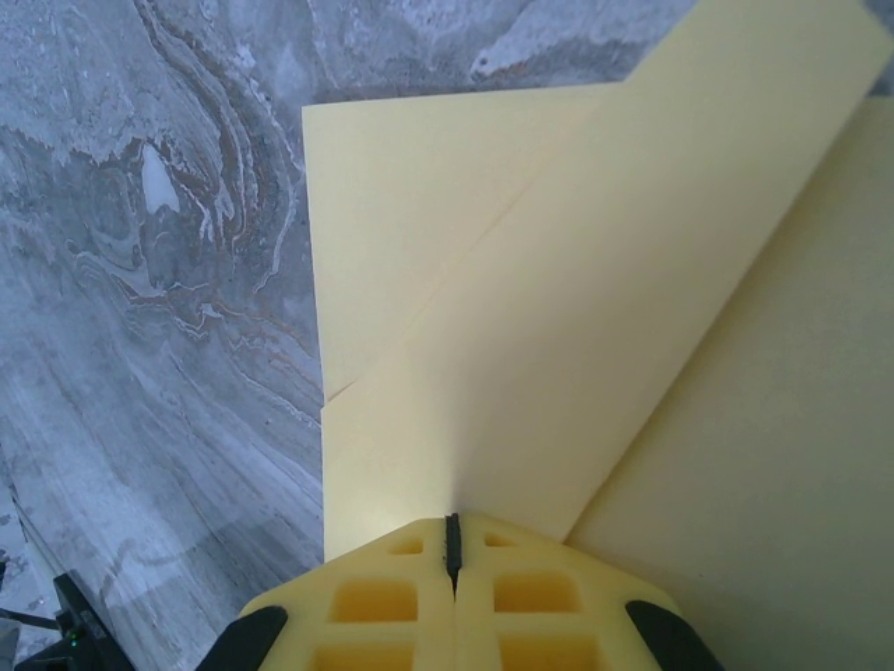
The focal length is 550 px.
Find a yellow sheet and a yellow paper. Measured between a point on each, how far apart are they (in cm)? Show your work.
Yellow sheet: at (545, 348), depth ≈ 7.4 cm
Yellow paper: at (749, 499), depth ≈ 6.0 cm
Gap across the image ≈ 2.6 cm
Depth gap = 7.4 - 6.0 = 1.4 cm
Straight-line distance = √(gap across the image² + depth gap²) = √(2.6² + 1.4²) = 3.0 cm
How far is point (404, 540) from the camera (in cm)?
8.0
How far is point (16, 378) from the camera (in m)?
0.39
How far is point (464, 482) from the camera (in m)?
0.09
